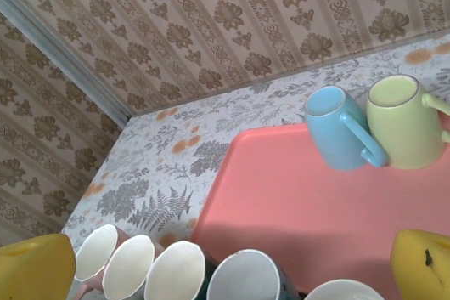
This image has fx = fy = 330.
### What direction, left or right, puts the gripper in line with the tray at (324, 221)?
right

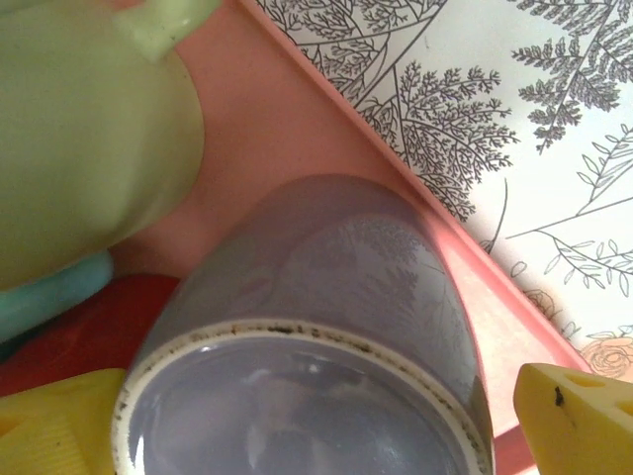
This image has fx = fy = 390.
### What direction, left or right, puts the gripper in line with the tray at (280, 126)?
left

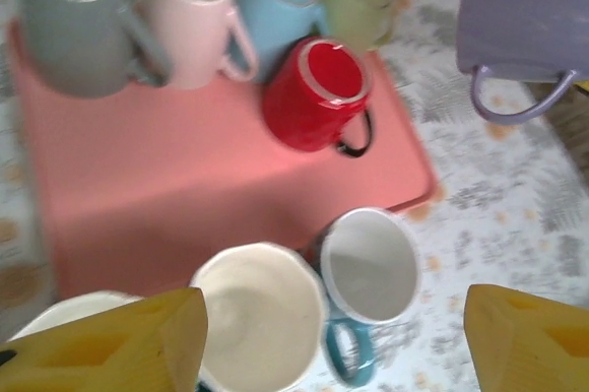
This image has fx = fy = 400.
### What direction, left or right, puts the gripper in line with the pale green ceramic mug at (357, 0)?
right

